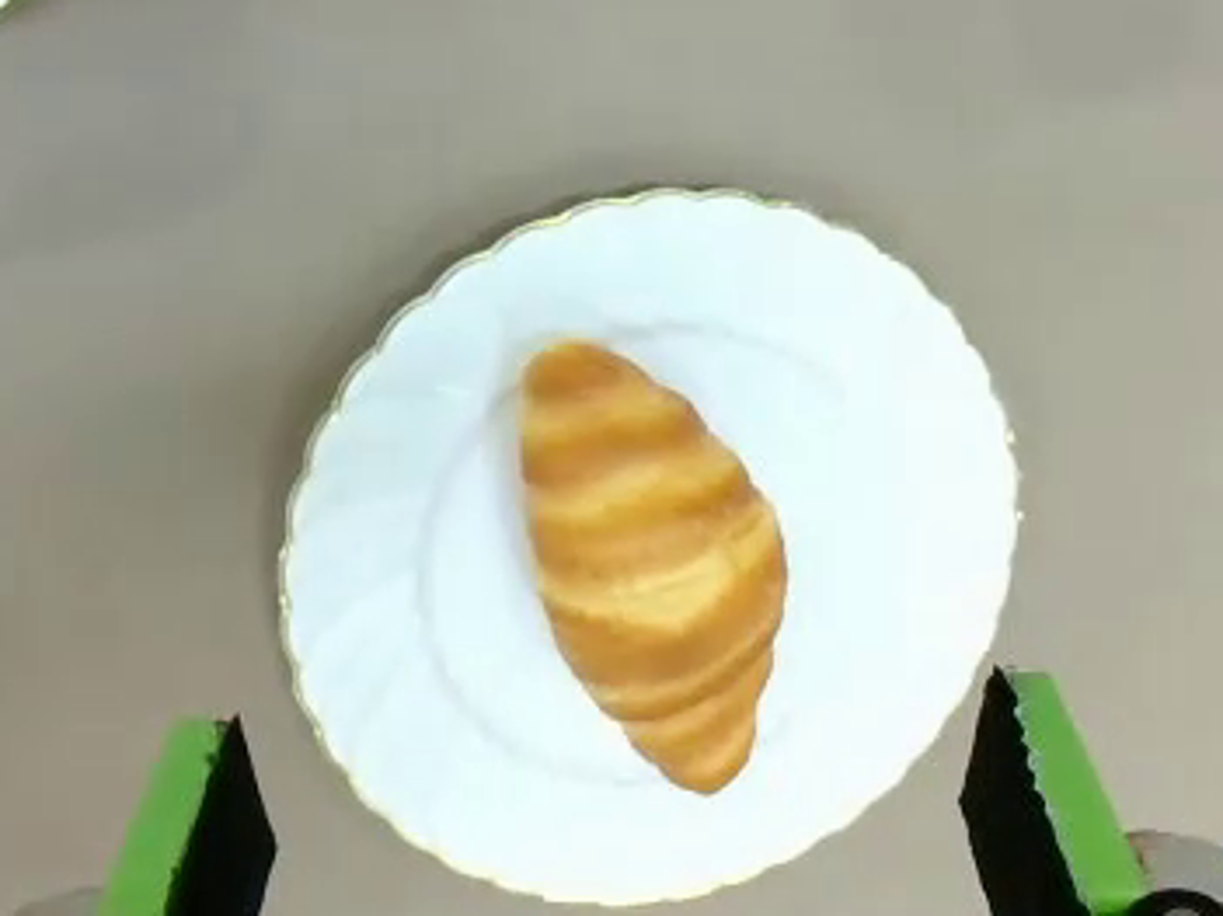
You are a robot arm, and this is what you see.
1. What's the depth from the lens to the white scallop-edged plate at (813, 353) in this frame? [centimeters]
35.3 centimeters.
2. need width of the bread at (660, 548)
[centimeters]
6.6 centimeters.
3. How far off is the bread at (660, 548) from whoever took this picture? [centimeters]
32.5 centimeters.
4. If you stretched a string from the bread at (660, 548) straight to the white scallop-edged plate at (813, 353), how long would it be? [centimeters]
7.5 centimeters.
